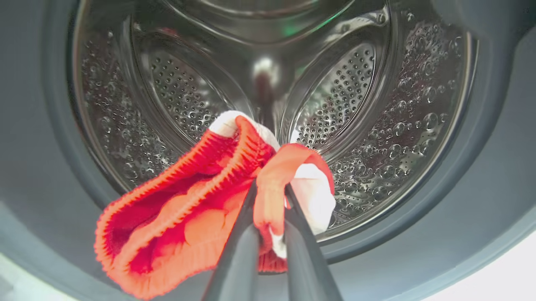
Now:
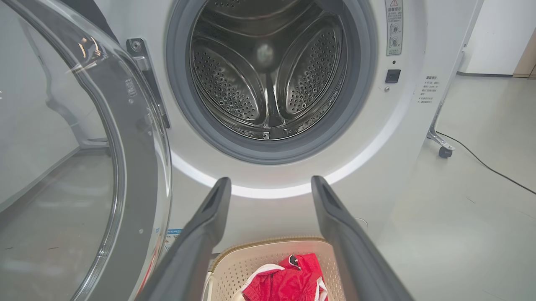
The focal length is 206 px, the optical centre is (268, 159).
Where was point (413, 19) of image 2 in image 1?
out of view
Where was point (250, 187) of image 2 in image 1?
out of view
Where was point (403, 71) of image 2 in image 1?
out of view
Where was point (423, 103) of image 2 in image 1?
out of view
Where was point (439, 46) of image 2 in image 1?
out of view
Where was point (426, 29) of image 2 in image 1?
out of view
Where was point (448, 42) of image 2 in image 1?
out of view
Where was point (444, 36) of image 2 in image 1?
out of view
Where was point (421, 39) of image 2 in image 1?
out of view
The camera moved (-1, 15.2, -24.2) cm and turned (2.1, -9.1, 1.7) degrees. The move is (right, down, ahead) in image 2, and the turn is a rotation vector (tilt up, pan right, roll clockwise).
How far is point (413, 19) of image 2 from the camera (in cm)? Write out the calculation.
Same point in image 1: out of view, so can't triangulate
Depth by eye: about 29.7 cm
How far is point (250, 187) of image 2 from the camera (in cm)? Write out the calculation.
Same point in image 1: out of view, so can't triangulate
Depth by eye: about 45.6 cm
